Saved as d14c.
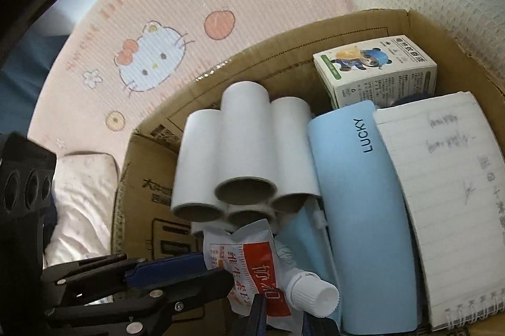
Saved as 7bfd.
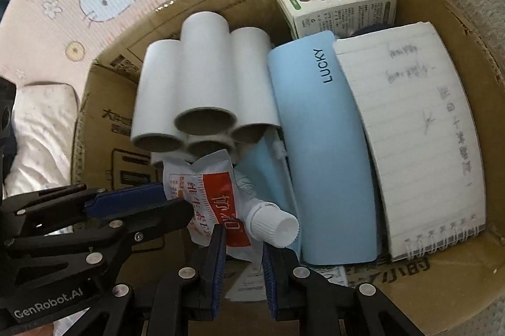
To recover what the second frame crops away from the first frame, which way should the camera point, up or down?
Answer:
up
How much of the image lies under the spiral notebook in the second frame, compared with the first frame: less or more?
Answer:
more
